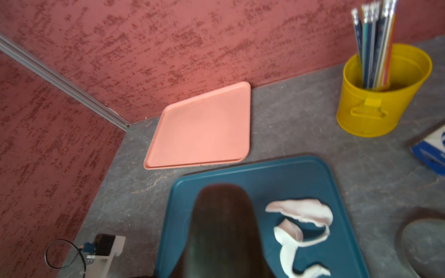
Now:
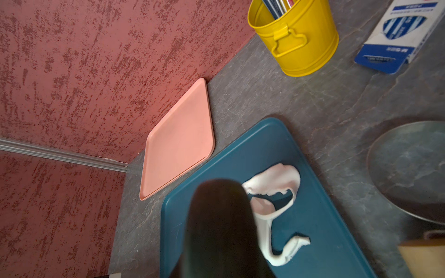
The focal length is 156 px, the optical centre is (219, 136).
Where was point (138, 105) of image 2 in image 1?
[174, 77]
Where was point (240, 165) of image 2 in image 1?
[273, 184]
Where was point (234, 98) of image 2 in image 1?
[279, 120]
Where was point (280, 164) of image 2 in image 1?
[317, 200]
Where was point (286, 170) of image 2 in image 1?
[323, 208]
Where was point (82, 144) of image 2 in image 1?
[95, 86]
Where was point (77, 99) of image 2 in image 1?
[118, 44]
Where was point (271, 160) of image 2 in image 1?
[308, 193]
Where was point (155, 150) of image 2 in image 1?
[172, 125]
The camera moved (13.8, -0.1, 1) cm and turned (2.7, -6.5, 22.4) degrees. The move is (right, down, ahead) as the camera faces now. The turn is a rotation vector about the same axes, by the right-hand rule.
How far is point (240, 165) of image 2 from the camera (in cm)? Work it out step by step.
Match in image 1: (273, 184)
Lens distortion: small
With the camera's turn undone = (273, 184) rotated by (-2.7, 6.5, -22.4) degrees = (311, 165)
Shift in x = 311 - 240 = 71 px
Pixels from centre = 311 - 219 = 92 px
Depth = (focal length * move right - pixels from centre * move ahead) / shift = (156 * 13.8 - 92 * 1) / 71 = (2152.8 - 92) / 71 = 2060.8 / 71 = 29.0 cm
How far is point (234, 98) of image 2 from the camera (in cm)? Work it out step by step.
Match in image 1: (279, 120)
Lens distortion: small
With the camera's turn undone = (279, 120) rotated by (-2.7, 6.5, -22.4) degrees = (289, 101)
Shift in x = 289 - 234 = 55 px
Pixels from centre = 289 - 219 = 70 px
Depth = (focal length * move right - pixels from centre * move ahead) / shift = (156 * 13.8 - 70 * 1) / 55 = (2152.8 - 70) / 55 = 2082.8 / 55 = 37.9 cm
